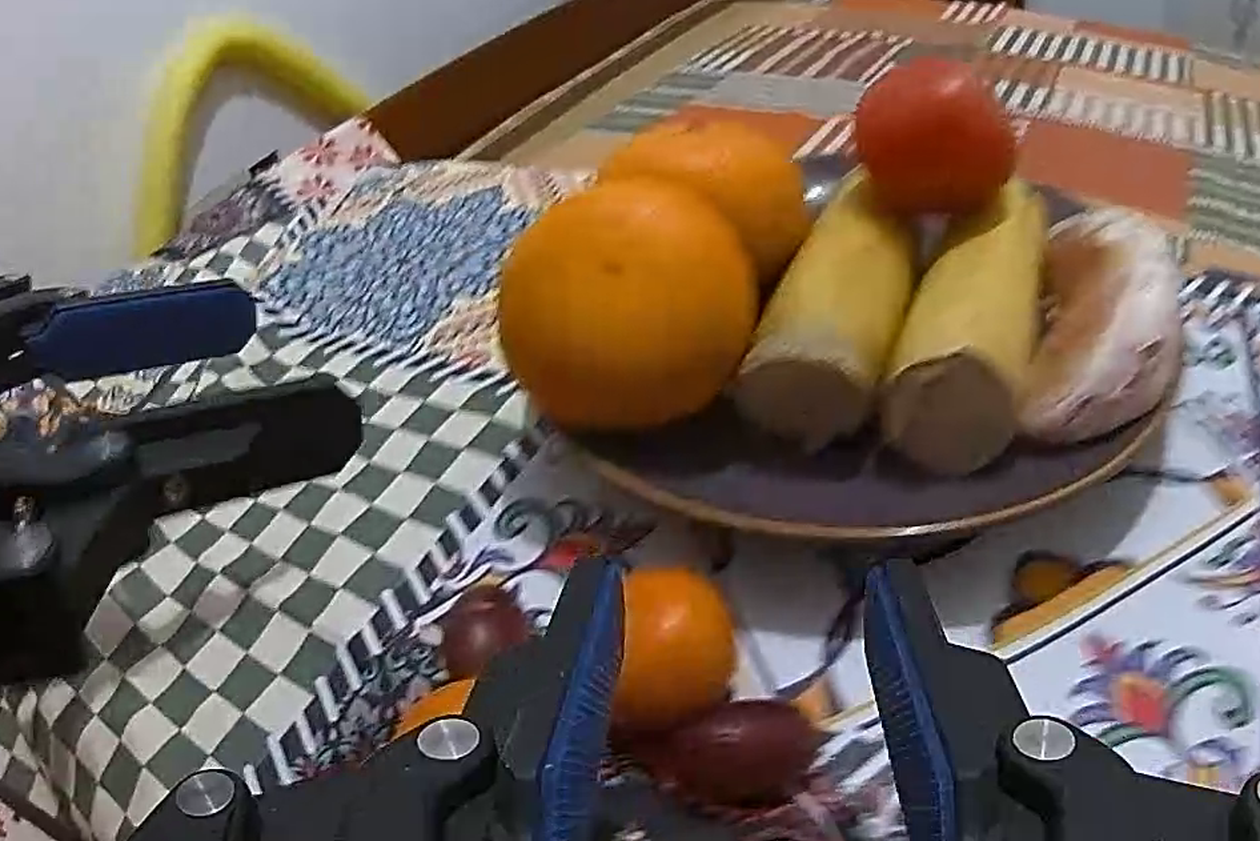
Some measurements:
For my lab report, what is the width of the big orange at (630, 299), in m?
approximately 0.063 m
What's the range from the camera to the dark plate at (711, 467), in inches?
approximately 8.1 in
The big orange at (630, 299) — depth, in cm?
approximately 18.3 cm
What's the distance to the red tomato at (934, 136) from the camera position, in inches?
approximately 8.5 in
